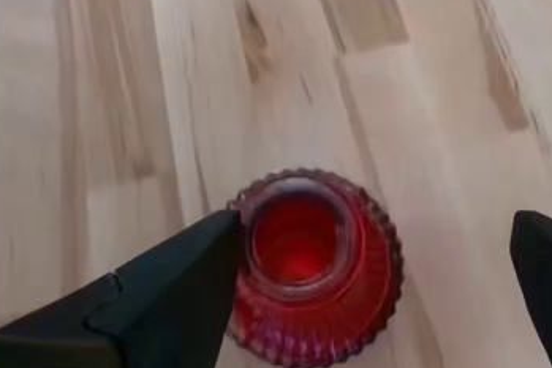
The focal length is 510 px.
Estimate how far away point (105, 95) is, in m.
0.27
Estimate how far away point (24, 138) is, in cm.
25.6
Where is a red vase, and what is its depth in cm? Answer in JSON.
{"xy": [321, 272], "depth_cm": 14.4}
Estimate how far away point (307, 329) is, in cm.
14.0
